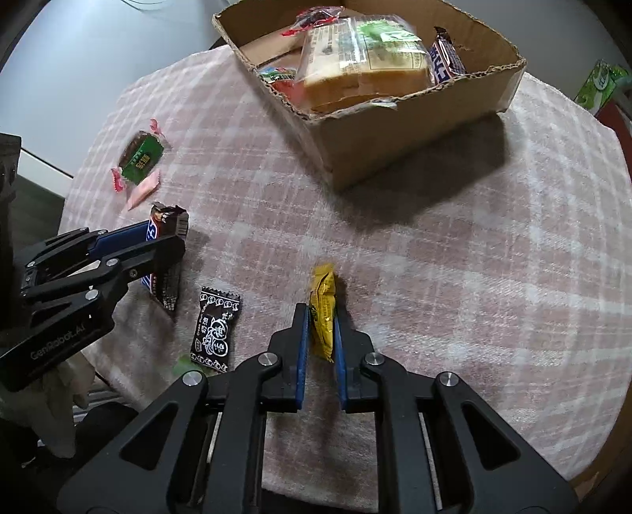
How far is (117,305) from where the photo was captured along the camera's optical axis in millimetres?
161

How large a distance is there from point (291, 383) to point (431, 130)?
13.7cm

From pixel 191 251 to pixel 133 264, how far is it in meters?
0.056

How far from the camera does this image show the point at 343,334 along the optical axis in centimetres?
9.3

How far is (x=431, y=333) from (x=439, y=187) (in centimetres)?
8.6

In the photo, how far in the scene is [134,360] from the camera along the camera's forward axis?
145mm

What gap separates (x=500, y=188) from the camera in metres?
0.124

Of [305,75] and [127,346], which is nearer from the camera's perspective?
[305,75]

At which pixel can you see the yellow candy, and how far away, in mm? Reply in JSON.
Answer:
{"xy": [323, 308], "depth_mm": 111}

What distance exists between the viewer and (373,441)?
10.4 cm

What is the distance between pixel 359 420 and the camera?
0.360 ft

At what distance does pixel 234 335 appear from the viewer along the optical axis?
13.5 cm

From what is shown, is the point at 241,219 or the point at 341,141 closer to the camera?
the point at 341,141

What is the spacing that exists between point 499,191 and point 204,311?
0.203 metres

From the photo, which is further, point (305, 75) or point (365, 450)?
point (305, 75)

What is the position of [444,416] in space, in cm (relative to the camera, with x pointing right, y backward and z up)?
(3.6, -5.0, -4.7)

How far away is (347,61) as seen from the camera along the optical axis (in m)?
0.116

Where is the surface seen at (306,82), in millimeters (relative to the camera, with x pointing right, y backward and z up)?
(-6, -123, 102)
